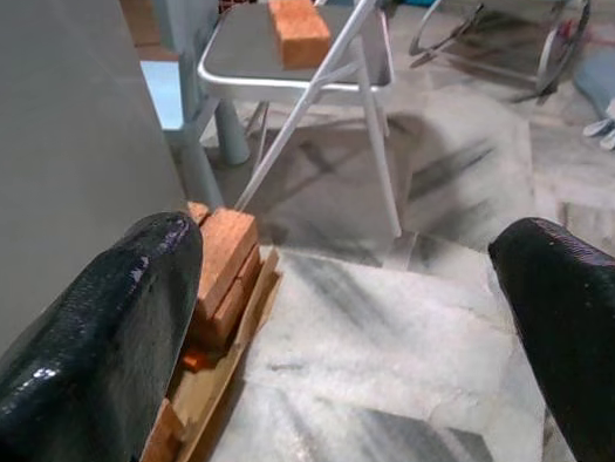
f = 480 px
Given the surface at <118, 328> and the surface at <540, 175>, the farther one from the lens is the surface at <540, 175>.
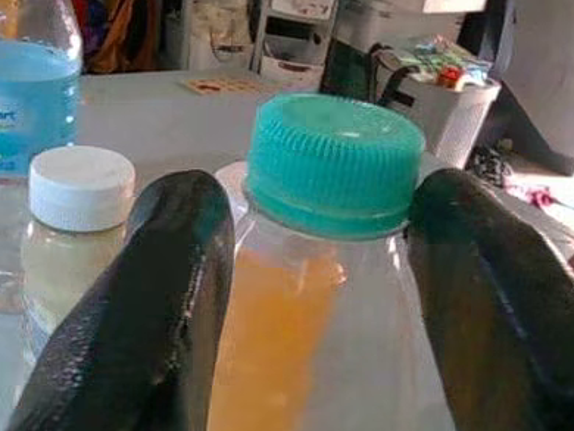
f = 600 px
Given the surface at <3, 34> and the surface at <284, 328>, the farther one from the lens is the surface at <3, 34>.
